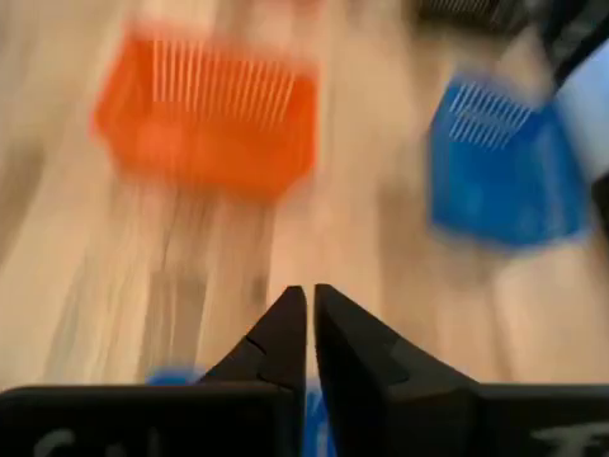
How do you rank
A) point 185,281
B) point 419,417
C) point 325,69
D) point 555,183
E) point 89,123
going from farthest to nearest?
point 325,69, point 555,183, point 89,123, point 185,281, point 419,417

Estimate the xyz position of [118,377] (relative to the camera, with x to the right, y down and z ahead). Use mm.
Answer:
(-117, 94, 248)

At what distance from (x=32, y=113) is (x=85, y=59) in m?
0.075

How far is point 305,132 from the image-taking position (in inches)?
12.66

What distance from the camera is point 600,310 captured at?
0.378m

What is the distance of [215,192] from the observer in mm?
322

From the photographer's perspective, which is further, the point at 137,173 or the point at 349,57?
the point at 349,57

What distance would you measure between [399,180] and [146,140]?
0.738 ft

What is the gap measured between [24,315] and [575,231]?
0.404m

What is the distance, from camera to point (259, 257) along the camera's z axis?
0.308 metres

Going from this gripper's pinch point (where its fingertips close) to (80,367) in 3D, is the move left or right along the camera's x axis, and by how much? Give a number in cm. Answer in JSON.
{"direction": "left", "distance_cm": 14.1}

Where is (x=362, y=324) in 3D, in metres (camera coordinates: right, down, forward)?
(0.011, 0.019, 0.081)

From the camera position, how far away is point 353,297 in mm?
319

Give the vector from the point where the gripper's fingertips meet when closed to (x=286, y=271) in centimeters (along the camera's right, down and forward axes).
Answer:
(-1.5, 1.2, 20.0)

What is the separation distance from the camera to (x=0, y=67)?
321mm

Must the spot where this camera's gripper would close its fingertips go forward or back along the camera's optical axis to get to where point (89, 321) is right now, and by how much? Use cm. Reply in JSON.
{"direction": "forward", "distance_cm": 14.6}

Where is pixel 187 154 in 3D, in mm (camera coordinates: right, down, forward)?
(-96, -60, 328)

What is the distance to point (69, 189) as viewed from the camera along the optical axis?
0.290 meters

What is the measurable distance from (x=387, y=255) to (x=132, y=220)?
203 mm

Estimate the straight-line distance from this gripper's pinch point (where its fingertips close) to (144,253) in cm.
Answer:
20.9

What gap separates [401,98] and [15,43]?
369mm

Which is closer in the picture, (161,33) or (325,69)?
(161,33)

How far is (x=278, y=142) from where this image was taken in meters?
0.359

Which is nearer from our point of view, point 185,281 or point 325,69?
point 185,281

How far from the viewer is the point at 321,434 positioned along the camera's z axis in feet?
0.857

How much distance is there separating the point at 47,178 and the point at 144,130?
0.272ft

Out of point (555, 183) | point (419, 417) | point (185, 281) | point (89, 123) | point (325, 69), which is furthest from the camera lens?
point (325, 69)
